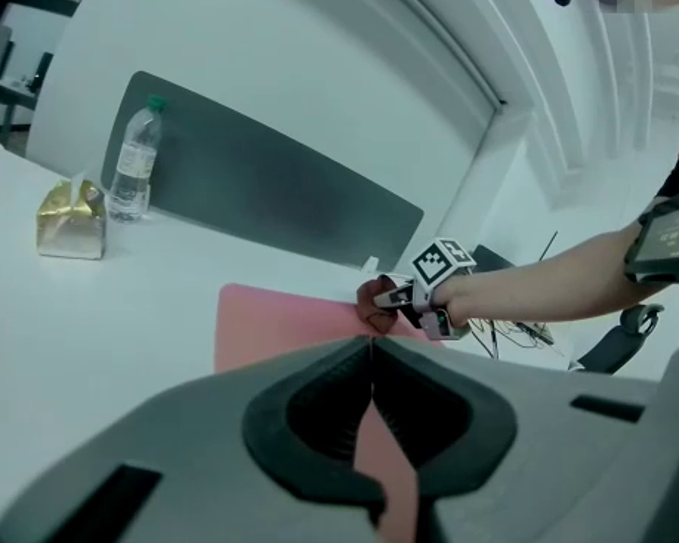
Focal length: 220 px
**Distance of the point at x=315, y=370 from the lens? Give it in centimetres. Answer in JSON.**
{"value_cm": 8.0}

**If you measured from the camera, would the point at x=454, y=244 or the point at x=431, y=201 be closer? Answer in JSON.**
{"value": "point at x=454, y=244"}

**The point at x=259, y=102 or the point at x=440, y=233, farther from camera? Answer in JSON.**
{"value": "point at x=440, y=233"}

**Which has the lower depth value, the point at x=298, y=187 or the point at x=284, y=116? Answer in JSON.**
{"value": "point at x=298, y=187"}

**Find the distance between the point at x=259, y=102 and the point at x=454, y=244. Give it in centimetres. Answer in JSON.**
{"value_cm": 67.3}

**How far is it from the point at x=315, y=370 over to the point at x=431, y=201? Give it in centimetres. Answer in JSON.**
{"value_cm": 108.1}

